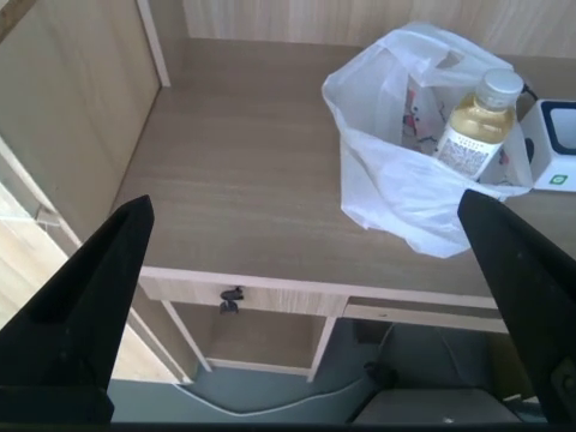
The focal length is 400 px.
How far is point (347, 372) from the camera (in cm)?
104.6
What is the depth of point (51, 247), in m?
0.415
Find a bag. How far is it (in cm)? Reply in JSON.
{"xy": [394, 91], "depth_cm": 57.8}
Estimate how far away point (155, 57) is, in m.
0.595
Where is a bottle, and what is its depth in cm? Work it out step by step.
Pixel: (481, 119)
Edges: (458, 106), (507, 134)
Span in pixels = √((507 − 458)² + (134 − 106)²) = 56 px
True span ≈ 5.7 cm
Depth = focal length × true span ÷ span in pixels = 400 × 5.7 ÷ 56 = 40.7 cm
